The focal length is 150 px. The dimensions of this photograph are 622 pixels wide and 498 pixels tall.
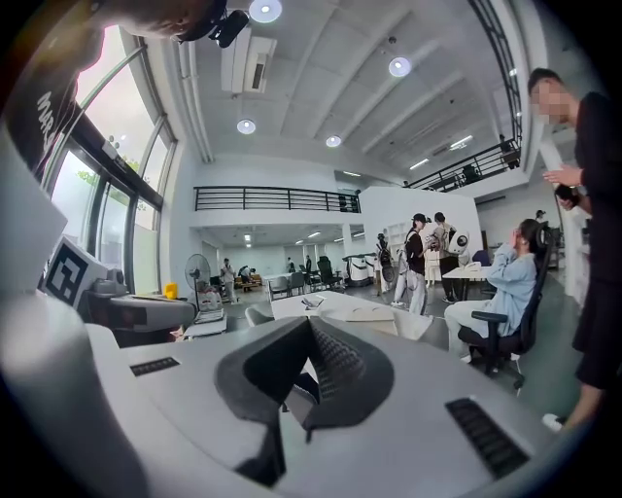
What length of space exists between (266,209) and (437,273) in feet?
17.342

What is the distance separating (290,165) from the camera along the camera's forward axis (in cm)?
499.3

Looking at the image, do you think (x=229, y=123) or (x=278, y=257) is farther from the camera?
(x=278, y=257)

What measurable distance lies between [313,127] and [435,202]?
4.836m

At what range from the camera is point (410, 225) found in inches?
146.73

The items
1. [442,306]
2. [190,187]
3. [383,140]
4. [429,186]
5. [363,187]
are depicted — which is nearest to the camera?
[442,306]

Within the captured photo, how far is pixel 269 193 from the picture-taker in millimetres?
4599

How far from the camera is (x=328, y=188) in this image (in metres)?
5.584

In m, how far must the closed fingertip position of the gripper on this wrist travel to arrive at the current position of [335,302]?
1.076

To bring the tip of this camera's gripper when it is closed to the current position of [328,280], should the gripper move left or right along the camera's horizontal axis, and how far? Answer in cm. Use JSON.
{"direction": "right", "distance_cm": 50.4}

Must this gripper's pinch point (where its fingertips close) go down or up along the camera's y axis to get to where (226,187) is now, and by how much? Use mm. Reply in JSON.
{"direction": "up", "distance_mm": 1874}

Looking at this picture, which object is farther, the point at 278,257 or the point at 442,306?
the point at 278,257

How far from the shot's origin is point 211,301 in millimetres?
3285

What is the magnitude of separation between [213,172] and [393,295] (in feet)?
21.097

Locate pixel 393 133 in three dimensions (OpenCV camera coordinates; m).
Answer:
(3.244, -4.472, 4.541)

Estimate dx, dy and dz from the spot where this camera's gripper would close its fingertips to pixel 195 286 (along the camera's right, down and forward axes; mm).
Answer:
(-2347, 779, 2333)

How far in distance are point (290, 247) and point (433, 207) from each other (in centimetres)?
612.3

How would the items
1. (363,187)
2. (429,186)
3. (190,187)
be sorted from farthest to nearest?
1. (363,187)
2. (429,186)
3. (190,187)

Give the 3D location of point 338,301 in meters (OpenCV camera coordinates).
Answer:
(0.218, 0.454, 1.137)

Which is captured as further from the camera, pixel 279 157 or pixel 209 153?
pixel 279 157

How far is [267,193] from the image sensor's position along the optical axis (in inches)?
179.65

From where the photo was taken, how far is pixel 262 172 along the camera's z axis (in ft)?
15.079

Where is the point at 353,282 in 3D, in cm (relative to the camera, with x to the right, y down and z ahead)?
(133.8, 120.5, 455.3)

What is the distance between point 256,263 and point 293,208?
350.1 centimetres

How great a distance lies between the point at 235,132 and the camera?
4063mm

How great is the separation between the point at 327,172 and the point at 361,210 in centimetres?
208.5

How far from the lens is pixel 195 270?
2.450 m
